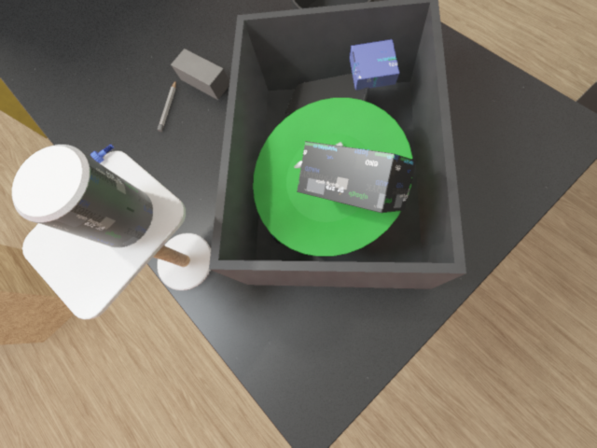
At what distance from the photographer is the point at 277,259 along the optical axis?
1.903 feet

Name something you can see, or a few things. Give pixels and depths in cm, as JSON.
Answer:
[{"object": "pencil", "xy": [167, 107], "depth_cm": 70.0}, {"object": "box", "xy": [356, 176], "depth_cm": 37.6}, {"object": "can", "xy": [81, 198], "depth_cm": 28.9}]

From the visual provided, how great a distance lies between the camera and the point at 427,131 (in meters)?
0.503

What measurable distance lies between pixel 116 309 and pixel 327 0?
1.534m

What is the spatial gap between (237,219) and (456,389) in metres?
1.238

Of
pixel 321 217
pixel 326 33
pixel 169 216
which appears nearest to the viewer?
pixel 169 216

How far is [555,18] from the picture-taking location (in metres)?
1.686

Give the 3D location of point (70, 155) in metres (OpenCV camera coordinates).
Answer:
(-0.201, -0.060, 0.298)

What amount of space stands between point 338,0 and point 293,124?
39.5cm

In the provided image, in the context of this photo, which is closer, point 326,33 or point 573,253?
point 326,33

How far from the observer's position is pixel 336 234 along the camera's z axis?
46.6 centimetres

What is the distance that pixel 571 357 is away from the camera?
1.268 m

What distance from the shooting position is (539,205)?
54.6 centimetres

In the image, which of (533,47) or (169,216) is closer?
(169,216)

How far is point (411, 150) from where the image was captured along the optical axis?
60.2cm

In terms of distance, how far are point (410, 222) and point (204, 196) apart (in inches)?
14.83

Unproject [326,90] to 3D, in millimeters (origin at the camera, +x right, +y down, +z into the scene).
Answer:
(49, -231, 581)

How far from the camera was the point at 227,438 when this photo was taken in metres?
1.358
